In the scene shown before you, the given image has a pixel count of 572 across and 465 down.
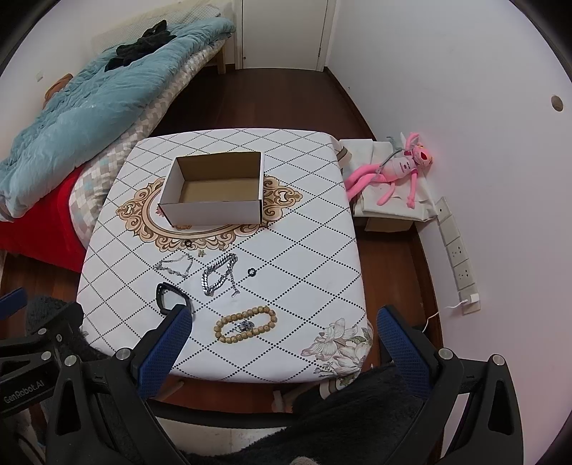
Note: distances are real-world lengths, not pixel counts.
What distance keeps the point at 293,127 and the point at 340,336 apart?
1259 mm

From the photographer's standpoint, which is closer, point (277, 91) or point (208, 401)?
point (208, 401)

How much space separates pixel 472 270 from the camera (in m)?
0.532

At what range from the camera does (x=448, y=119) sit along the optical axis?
0.543m

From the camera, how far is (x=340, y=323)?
32.3cm

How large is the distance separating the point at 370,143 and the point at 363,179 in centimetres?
24.4

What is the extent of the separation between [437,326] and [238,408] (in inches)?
31.22

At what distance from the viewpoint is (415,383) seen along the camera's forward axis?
2.47 inches

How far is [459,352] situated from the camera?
0.535m

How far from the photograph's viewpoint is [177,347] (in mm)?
86

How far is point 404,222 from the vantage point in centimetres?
79.8

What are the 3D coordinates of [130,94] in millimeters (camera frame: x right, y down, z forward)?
(-485, -466, 443)

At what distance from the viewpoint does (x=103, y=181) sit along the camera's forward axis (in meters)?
0.427

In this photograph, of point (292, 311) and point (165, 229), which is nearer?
point (292, 311)

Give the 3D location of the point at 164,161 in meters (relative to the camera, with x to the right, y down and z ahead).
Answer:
(-0.296, -0.201, 0.457)

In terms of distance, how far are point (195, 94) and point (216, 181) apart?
1.602m

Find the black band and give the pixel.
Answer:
(168,297)

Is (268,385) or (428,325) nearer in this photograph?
(268,385)
